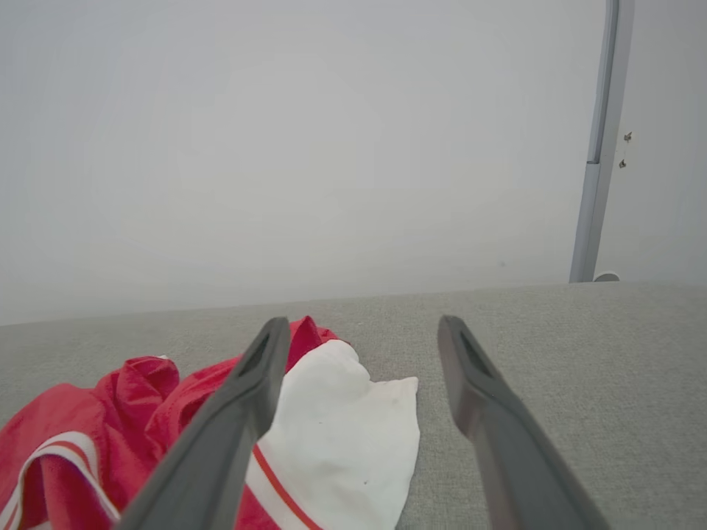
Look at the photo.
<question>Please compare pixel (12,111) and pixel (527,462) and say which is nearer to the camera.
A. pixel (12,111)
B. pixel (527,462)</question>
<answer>B</answer>
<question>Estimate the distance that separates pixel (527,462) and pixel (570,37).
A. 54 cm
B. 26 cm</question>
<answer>A</answer>
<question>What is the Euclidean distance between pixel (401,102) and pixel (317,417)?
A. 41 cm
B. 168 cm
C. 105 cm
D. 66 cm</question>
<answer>A</answer>
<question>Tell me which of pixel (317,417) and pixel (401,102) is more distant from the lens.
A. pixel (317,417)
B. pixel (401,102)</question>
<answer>B</answer>
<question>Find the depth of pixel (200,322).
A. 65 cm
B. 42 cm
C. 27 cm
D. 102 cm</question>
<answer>B</answer>
